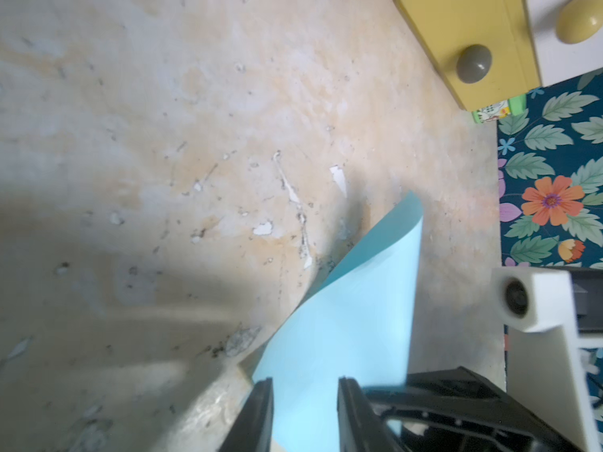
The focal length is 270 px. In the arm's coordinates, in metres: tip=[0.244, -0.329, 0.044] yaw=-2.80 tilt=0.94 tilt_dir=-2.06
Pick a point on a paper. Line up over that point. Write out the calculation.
Paper: at (345, 334)
Where the gripper would land: (259, 369)
Error right in the picture ≈ 0.039 m
Error up in the picture ≈ 0.011 m
Picture right, in the arm's axes = (cos(yaw), sin(yaw)) = (cos(-2.80), sin(-2.80)) = (-0.942, -0.335)
Picture up, in the arm's axes = (-sin(yaw), cos(yaw)) = (0.335, -0.942)
Move = error right * picture right + error up * picture up = 0.039 * (-0.942, -0.335) + 0.011 * (0.335, -0.942) = (-0.033, -0.023) m
New position = tip + move = (0.244, -0.329) + (-0.033, -0.023) = (0.211, -0.352) m
Distance to move = sqrt((-0.033)^2 + (-0.023)^2) = 0.040 m
Lined up already (within 0.02 m)? 0.040 >= 0.02, so no
